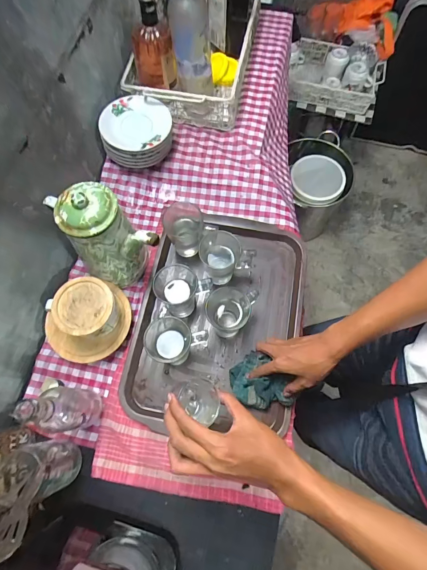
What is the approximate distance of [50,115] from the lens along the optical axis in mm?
529

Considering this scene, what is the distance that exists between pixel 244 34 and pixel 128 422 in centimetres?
85.8

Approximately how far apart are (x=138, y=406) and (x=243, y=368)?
0.198m

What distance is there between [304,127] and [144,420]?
1575 mm

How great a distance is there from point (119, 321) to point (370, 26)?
1.557 meters

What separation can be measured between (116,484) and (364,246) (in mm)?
1414

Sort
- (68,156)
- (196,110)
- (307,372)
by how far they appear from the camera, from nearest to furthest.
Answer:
(307,372), (68,156), (196,110)

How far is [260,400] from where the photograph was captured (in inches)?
21.48

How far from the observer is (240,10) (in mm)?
714

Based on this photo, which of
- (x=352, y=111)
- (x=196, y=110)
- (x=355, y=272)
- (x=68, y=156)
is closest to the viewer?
(x=68, y=156)

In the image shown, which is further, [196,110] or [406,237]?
[406,237]

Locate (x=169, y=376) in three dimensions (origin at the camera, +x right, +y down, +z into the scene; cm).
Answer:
(-8.3, 17.1, 59.6)

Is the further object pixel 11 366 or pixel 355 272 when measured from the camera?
pixel 355 272

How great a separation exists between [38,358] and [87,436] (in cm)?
17.2

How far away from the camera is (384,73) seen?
134.9cm

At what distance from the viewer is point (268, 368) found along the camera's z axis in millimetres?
523

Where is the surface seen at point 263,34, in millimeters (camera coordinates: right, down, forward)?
(132, -653, 830)

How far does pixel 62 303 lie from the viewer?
0.523 metres

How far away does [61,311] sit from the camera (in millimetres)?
519

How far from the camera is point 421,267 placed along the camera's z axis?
37.5cm

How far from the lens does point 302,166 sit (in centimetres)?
128.5

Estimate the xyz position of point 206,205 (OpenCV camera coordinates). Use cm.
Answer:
(-1.6, -17.8, 71.4)

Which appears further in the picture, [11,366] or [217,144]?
[217,144]
